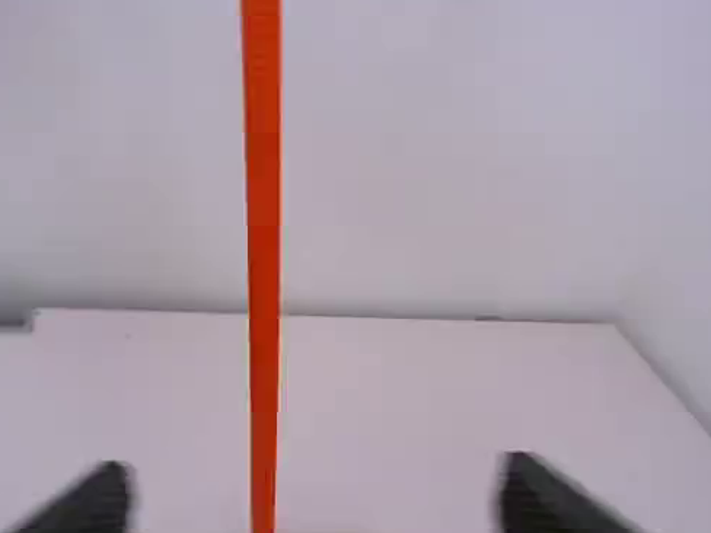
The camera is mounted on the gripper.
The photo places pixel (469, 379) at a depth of 64.5 centimetres.
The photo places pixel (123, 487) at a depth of 8.8 centimetres.
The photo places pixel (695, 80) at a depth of 63.7 centimetres.
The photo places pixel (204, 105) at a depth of 44.6 centimetres.
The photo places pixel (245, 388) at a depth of 51.3 centimetres.
